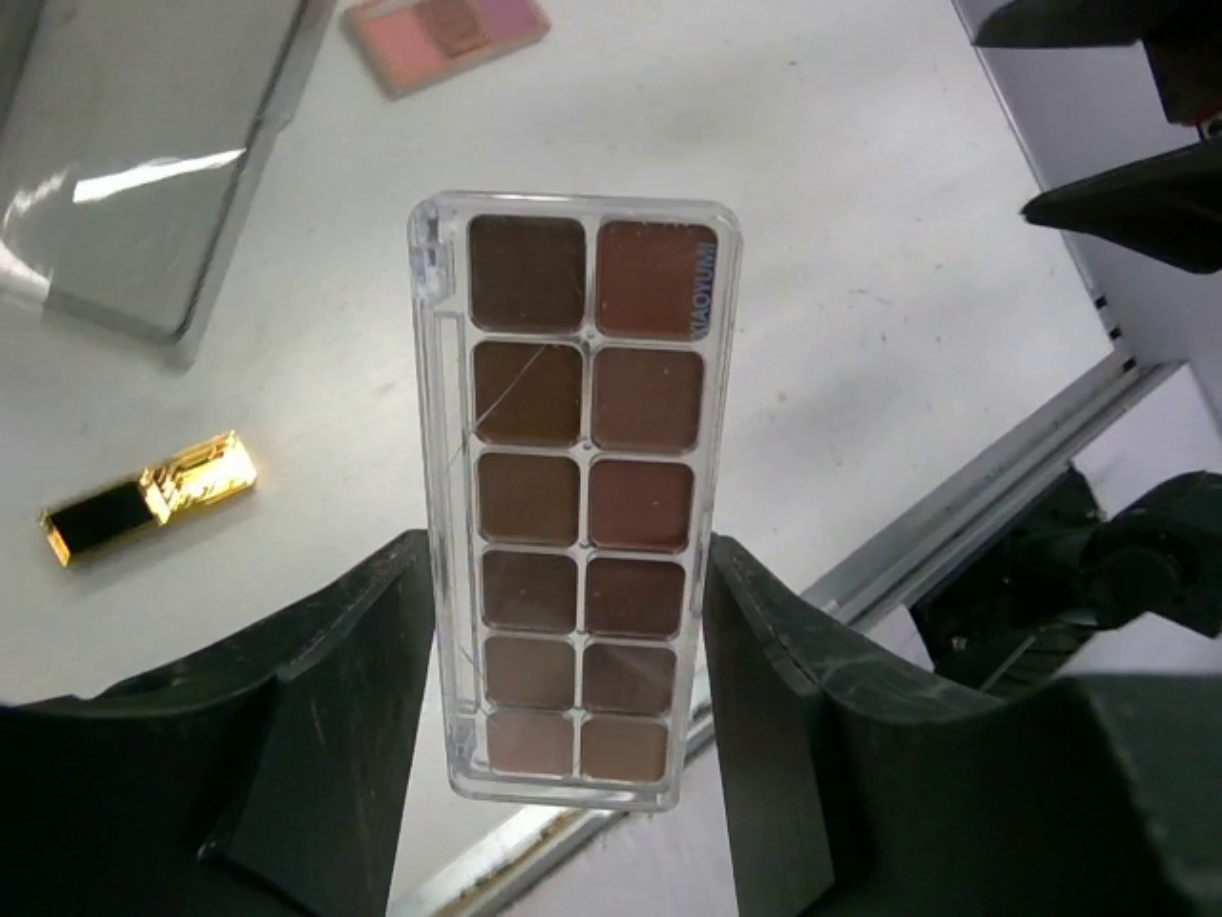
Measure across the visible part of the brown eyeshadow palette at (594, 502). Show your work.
Physical size: about 4.8 cm
Edges: (428, 495), (710, 507)
Apparent size = sqrt((710 - 428)^2 + (507 - 495)^2) = 282 px
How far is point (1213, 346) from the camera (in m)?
0.61
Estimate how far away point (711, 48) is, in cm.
47.8
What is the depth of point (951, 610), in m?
0.48
